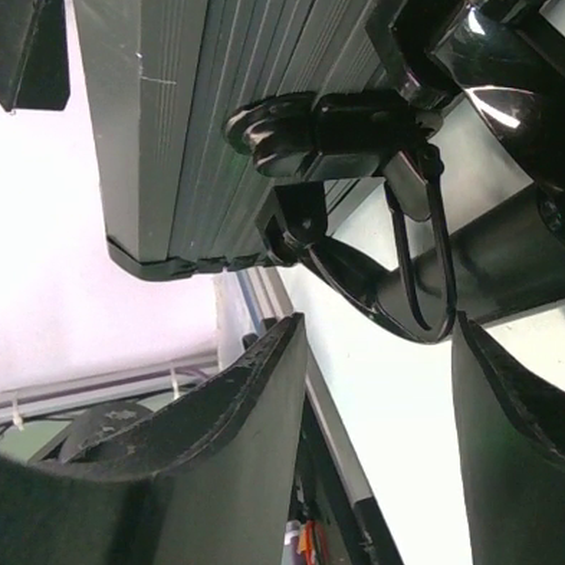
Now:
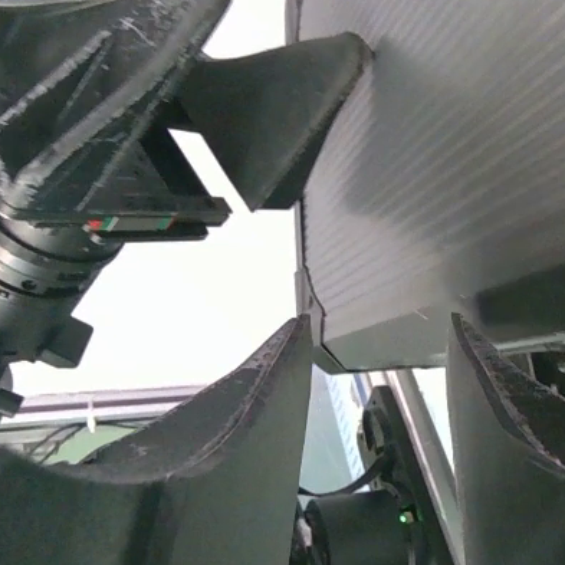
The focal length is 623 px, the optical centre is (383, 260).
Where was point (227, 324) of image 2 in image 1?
[143, 300]
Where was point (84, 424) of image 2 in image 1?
[11, 423]
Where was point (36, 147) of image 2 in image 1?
out of view
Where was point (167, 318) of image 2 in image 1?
[77, 301]
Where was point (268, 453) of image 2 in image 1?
on the gripper
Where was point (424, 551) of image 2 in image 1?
[312, 470]
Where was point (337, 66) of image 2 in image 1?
out of view
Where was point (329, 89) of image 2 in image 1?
out of view
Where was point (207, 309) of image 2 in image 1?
[118, 287]
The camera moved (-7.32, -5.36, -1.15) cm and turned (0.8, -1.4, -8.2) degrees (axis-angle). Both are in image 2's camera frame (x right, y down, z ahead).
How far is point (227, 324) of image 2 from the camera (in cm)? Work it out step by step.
Same point in image 1: (143, 300)
Lens distortion: small
With the camera's turn undone = (143, 300) rotated by (-0.8, 1.4, 8.2) degrees = (156, 275)
Parallax in x = 156 − 227 = -71 px
Pixels from centre = 156 − 383 = -227 px
Depth = (focal length × move right − pixels from centre × move ahead) / parallax = (623 × (-7.32) − (-227) × (-1.15)) / (-71) = (-4560.36 − 261.05) / (-71) = -4821.41 / (-71) = 67.9 cm
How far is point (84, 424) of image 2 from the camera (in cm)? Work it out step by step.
Same point in image 1: (11, 423)
Lens distortion: small
With the camera's turn undone = (11, 423) rotated by (-0.8, 1.4, 8.2) degrees = (10, 377)
Parallax in x = 10 − 84 = -74 px
Pixels from centre = 10 − 383 = -373 px
Depth = (focal length × move right − pixels from centre × move ahead) / parallax = (623 × (-7.32) − (-373) × (-1.15)) / (-74) = (-4560.36 − 428.95) / (-74) = -4989.31 / (-74) = 67.4 cm
